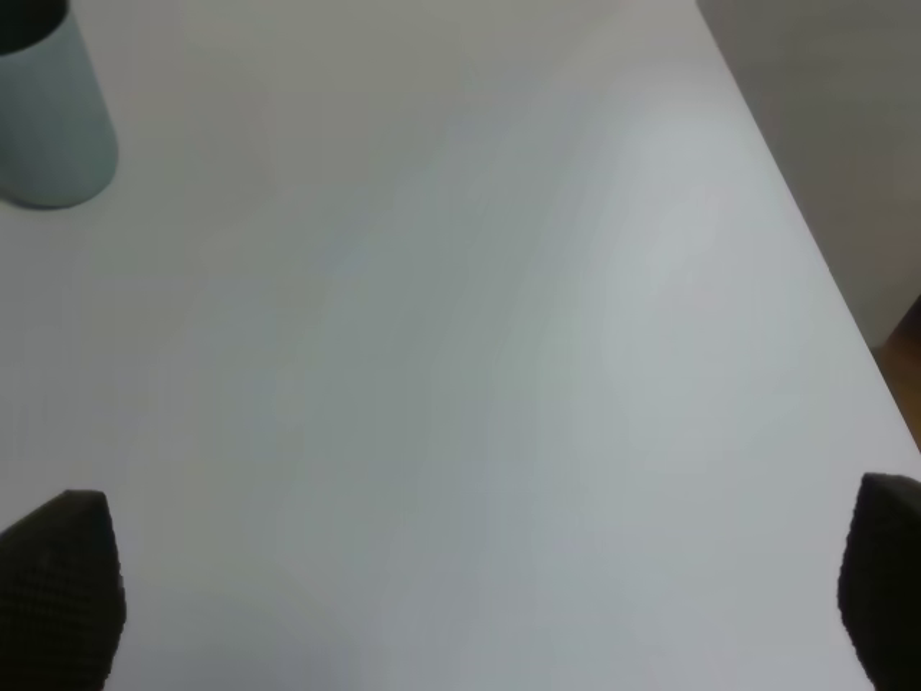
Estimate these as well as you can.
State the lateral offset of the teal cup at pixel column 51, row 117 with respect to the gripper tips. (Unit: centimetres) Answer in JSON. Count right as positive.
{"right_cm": -19.1}
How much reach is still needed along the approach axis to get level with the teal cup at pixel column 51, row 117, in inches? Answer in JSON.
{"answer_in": 12.5}
